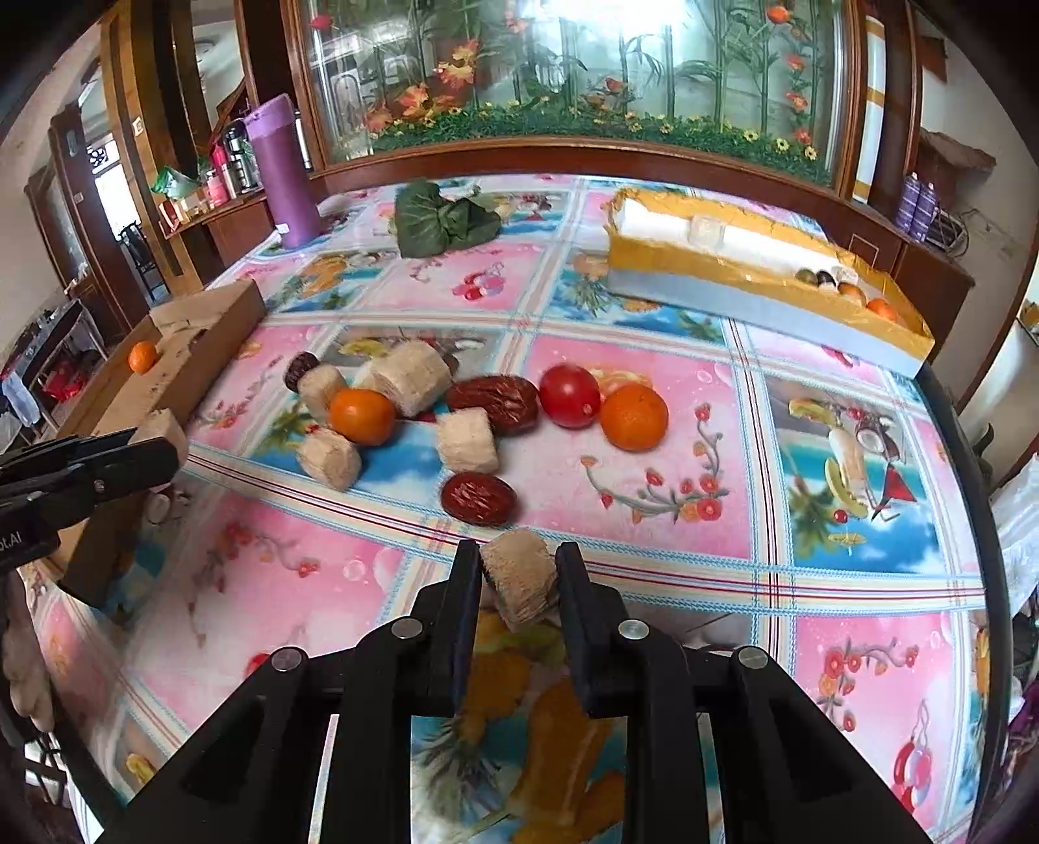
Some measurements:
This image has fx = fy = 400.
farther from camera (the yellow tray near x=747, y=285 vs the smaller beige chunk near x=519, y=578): the yellow tray
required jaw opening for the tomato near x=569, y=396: 3cm
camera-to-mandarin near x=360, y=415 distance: 18cm
